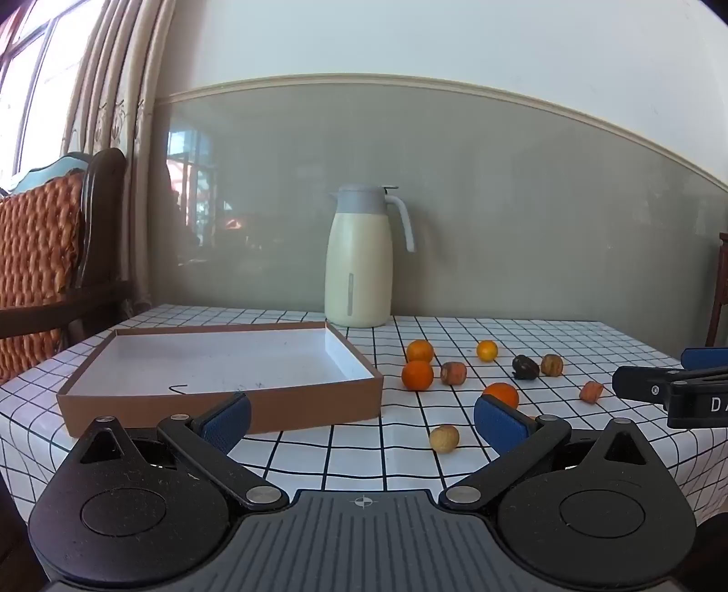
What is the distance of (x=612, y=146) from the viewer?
686mm

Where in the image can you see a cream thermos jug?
[360,260]

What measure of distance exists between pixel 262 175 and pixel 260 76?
28.1 cm

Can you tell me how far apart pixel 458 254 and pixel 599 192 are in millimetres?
465

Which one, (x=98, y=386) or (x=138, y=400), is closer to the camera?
(x=138, y=400)

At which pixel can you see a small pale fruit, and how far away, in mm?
[444, 438], 278 mm

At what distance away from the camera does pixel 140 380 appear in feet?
1.189

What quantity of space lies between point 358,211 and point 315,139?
0.818 feet

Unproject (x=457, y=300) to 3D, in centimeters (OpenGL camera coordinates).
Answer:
(22.0, 3.3, -78.6)

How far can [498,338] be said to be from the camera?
61.9 centimetres

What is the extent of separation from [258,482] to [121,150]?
3.103ft

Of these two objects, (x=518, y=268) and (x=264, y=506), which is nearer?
(x=264, y=506)

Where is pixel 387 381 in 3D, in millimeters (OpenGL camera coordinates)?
(30, -86, -431)

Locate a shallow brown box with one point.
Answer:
(219,396)

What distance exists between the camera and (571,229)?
0.745 meters

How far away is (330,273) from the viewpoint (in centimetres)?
65.2

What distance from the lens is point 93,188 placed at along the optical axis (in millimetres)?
553

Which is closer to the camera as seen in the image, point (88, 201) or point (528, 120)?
point (88, 201)

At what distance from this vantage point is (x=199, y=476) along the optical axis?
67 mm

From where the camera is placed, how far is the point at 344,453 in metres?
0.281

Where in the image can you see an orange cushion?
(41, 269)
